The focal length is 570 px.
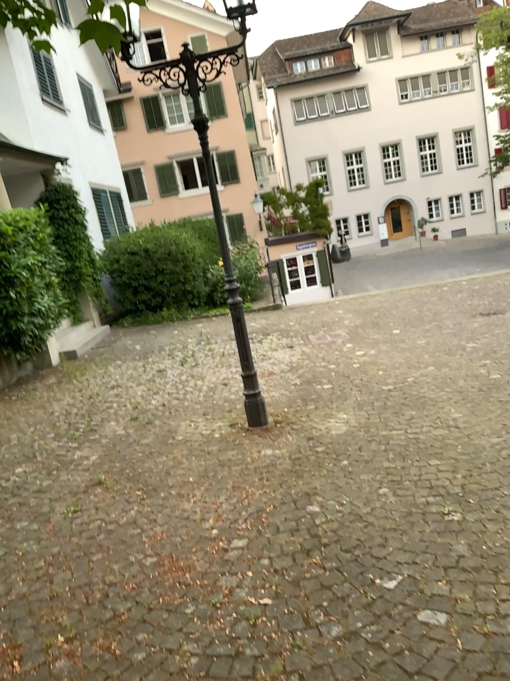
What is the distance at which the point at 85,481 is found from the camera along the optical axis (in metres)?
4.27

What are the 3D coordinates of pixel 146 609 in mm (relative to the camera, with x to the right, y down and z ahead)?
(-493, 1213, 2553)

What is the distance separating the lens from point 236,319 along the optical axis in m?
4.63

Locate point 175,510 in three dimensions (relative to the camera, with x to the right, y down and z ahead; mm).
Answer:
(-499, 1064, 3518)

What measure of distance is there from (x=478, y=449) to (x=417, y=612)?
1.78 meters

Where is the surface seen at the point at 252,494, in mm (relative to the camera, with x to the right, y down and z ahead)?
(-23, 978, 3566)

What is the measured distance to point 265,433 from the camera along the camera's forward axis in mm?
4703

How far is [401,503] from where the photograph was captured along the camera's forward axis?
314 centimetres

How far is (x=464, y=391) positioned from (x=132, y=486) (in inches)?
115

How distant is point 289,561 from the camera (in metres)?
2.74

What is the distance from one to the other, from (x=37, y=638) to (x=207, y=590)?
76cm

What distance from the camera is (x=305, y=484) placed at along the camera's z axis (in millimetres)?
3598

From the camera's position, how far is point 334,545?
2.81m

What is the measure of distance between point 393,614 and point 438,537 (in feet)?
2.01

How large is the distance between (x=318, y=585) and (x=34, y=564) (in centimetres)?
164

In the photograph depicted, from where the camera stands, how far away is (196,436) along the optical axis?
194 inches

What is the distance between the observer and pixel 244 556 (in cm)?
286
